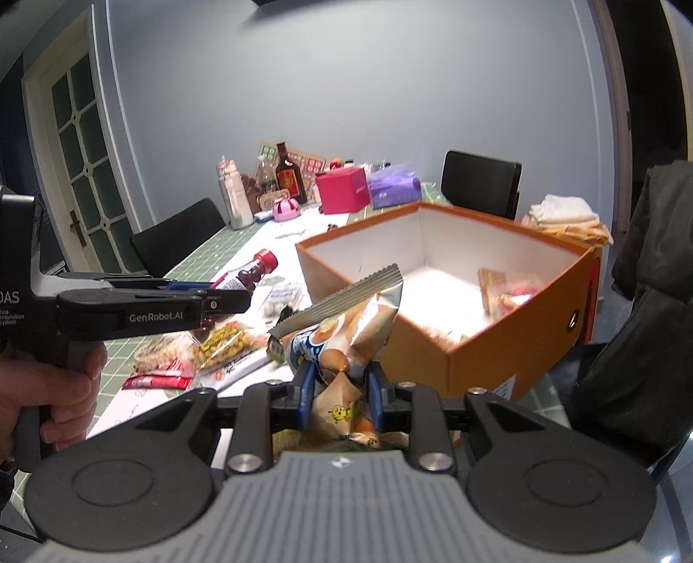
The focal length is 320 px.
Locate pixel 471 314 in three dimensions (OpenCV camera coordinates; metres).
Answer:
(0.161, 0.042, 0.396)

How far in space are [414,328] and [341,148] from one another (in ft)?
3.53

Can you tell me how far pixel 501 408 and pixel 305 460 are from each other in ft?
0.18

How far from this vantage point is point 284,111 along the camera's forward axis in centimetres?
109.6

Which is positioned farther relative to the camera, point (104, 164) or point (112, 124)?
point (104, 164)

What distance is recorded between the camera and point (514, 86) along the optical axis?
3.100 ft

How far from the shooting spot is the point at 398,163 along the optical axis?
114.7 centimetres

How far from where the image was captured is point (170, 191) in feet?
4.21

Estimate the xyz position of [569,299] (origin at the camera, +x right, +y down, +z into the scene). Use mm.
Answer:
(206, 15, 249)

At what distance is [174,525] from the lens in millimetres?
34

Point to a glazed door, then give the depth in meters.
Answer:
[82, 173], 1.365 meters

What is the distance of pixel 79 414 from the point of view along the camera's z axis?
0.14 meters

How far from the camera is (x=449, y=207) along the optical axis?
43.5 centimetres

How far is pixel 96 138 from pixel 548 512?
2046mm

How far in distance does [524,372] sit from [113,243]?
205.4 centimetres

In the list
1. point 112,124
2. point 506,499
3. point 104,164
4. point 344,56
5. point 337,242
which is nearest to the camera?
point 506,499

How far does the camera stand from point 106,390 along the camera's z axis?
39.0 cm

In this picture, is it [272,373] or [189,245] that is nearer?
[272,373]
